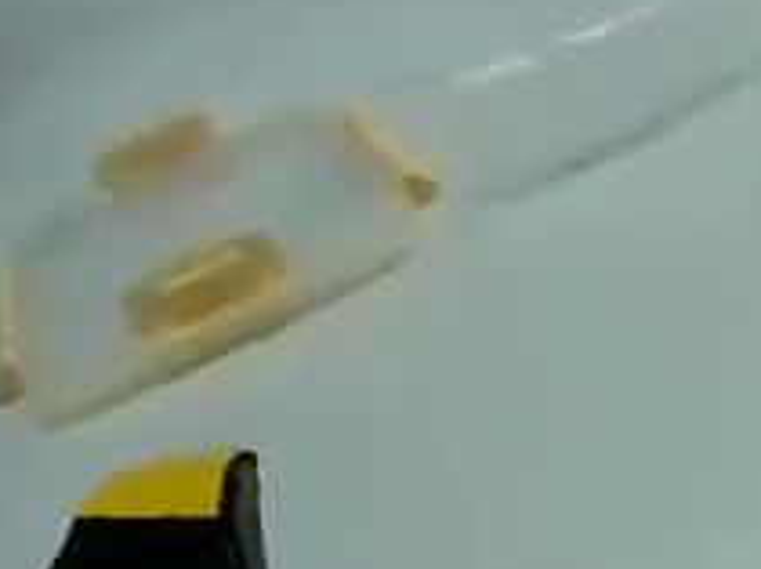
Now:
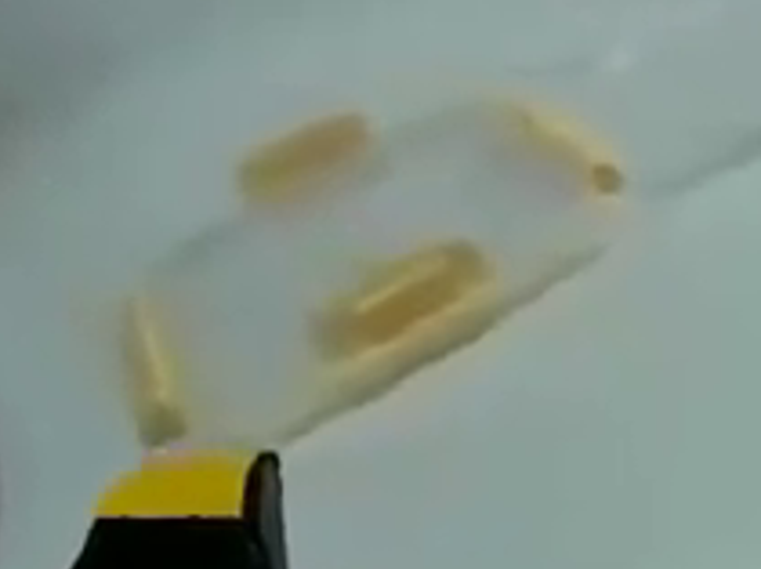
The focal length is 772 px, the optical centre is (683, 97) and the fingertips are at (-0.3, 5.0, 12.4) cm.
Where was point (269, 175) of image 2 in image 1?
[124, 169]
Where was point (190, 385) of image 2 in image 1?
[30, 351]
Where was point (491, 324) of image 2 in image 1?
[299, 315]
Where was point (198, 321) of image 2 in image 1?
[42, 294]
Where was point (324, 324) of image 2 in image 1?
[137, 302]
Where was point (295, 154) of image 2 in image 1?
[146, 150]
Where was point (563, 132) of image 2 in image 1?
[384, 144]
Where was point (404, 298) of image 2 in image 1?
[205, 286]
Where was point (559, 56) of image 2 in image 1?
[415, 72]
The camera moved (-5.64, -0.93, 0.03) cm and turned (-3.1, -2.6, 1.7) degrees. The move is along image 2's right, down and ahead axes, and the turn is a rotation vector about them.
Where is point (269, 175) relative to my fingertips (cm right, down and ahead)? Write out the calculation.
In image 1: (124, 169)
Lens distortion: too large to triangulate
Depth ≈ 26.7 cm
Right of the camera ≈ -16.0 cm
Down from the camera ≈ 3.0 cm
Offset = (right, down, depth) - fingertips = (-16.0, 3.0, 26.7) - (-0.3, 5.0, 12.4) = (-15.7, -2.0, 14.3) cm
Between the fingers? no
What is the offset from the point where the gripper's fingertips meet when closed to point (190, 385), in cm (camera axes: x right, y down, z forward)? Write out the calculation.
In image 1: (30, 351)
Lens distortion: too large to triangulate
Depth ≈ 21.2 cm
Right of the camera ≈ -17.0 cm
Down from the camera ≈ 9.9 cm
Offset = (right, down, depth) - fingertips = (-17.0, 9.9, 21.2) - (-0.3, 5.0, 12.4) = (-16.7, 4.9, 8.8) cm
Between the fingers? no
